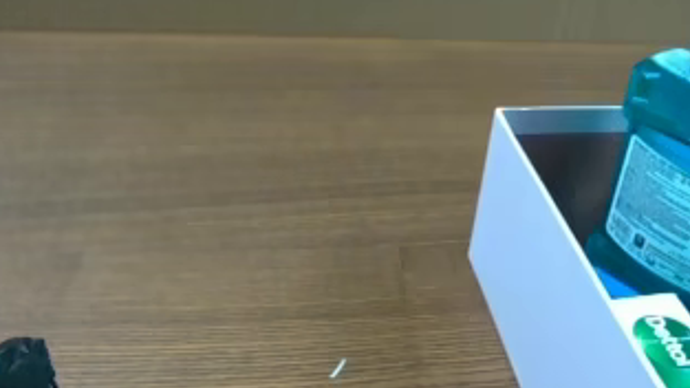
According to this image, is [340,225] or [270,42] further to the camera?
[270,42]

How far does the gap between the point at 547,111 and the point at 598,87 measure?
0.852ft

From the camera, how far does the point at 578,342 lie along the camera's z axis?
25.4 cm

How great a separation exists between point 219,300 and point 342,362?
7.0 cm

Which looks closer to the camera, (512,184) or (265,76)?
(512,184)

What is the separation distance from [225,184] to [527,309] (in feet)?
0.674

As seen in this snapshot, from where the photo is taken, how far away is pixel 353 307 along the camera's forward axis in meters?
0.356

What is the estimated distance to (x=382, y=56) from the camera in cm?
59.2

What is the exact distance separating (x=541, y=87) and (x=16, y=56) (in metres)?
0.408

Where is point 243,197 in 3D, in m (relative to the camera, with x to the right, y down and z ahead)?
(-0.058, 0.001, 0.425)

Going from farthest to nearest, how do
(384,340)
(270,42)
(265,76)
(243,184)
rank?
(270,42)
(265,76)
(243,184)
(384,340)

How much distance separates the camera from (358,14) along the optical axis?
60.9cm

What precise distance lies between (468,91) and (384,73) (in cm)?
6.9

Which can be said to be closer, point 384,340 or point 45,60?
point 384,340

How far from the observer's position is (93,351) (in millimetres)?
328

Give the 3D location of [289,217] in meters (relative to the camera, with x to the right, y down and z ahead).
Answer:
(-0.030, 0.012, 0.411)

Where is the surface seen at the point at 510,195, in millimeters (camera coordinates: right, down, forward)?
(74, 0, 319)

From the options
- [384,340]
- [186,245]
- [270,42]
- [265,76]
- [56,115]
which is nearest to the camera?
[384,340]

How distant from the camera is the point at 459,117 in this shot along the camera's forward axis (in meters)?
0.514

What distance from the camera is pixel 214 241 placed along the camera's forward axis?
39.1 centimetres

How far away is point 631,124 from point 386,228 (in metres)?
0.150

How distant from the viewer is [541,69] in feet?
1.935

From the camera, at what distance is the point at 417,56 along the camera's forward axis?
1.955 ft
